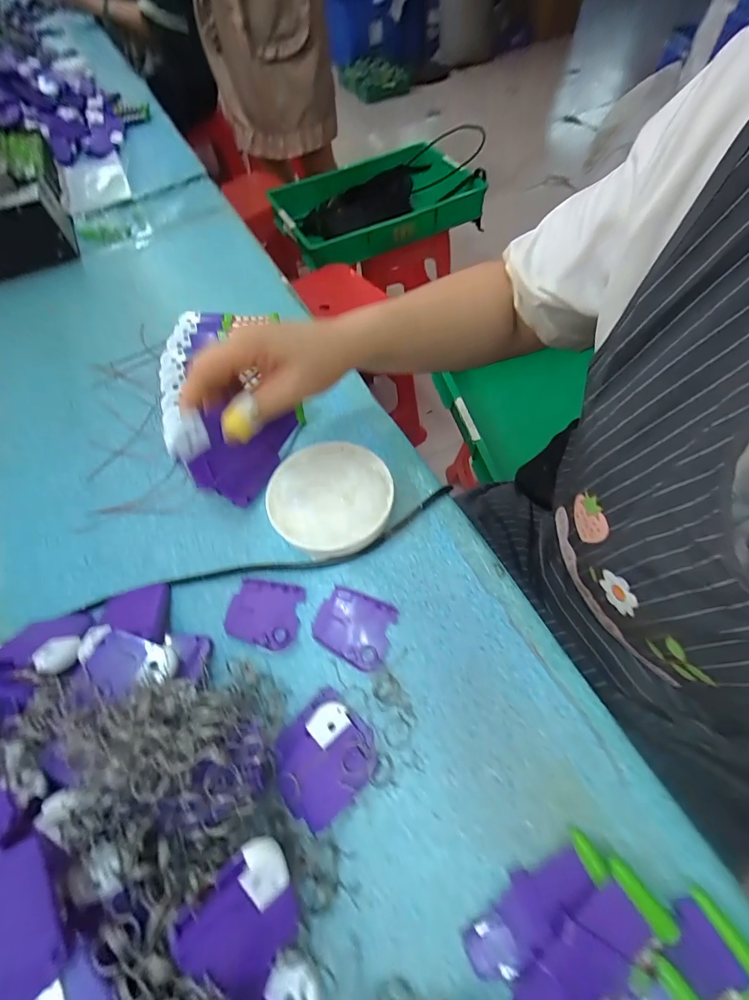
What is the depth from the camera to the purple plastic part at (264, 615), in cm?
30.5
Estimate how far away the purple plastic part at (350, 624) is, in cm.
29.6
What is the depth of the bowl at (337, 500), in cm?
33.8
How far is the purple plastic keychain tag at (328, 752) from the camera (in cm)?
25.1
